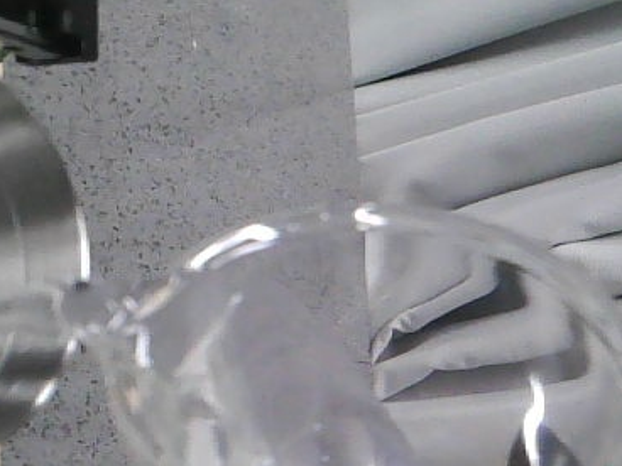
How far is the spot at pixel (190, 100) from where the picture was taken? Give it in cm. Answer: Roughly 41.8 centimetres from the viewpoint.
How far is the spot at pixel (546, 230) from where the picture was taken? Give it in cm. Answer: Roughly 50.3 centimetres from the viewpoint.
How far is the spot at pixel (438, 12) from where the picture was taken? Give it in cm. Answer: Roughly 58.6 centimetres from the viewpoint.
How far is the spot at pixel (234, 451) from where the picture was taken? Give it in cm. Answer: Roughly 10.0 centimetres from the viewpoint.
